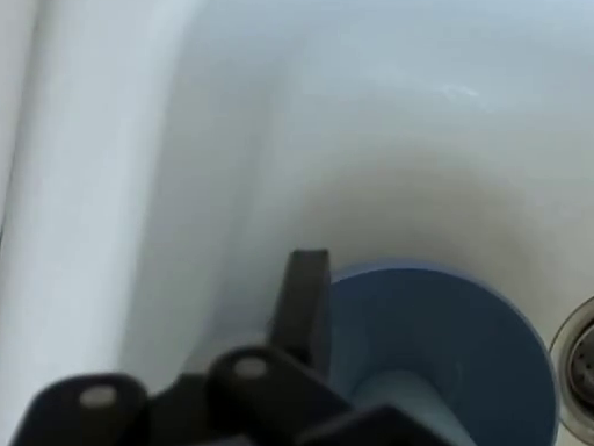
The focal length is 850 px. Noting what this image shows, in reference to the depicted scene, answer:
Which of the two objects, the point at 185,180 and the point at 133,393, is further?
the point at 185,180

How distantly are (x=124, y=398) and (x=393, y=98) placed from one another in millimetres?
367

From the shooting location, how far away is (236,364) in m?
0.117

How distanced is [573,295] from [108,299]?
0.302 m

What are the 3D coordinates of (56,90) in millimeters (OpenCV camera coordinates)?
(-77, -43, 286)

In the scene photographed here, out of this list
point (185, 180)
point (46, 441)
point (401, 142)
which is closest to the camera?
point (46, 441)

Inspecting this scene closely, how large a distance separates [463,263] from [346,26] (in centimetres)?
15.3

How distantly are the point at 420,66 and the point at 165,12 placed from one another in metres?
0.207

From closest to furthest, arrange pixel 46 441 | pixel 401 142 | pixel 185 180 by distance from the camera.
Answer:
pixel 46 441 → pixel 185 180 → pixel 401 142

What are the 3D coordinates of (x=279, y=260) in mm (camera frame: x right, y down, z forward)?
(-9, 21, 479)

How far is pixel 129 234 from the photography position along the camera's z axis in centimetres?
30.1

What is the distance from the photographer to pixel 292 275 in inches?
5.65

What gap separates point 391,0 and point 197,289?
0.180 meters

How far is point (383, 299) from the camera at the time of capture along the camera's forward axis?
0.463 m

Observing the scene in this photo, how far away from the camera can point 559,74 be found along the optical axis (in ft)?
1.491

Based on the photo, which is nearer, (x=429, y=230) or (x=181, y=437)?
(x=181, y=437)

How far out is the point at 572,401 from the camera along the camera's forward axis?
0.523m

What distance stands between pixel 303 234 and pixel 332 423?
1.250 feet

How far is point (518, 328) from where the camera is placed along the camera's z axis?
44.0cm

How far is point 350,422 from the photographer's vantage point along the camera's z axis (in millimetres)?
97

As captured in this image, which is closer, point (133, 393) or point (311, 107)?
point (133, 393)

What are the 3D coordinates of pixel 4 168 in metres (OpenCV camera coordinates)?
(-0.099, -0.019, 0.304)

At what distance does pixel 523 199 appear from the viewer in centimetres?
47.9
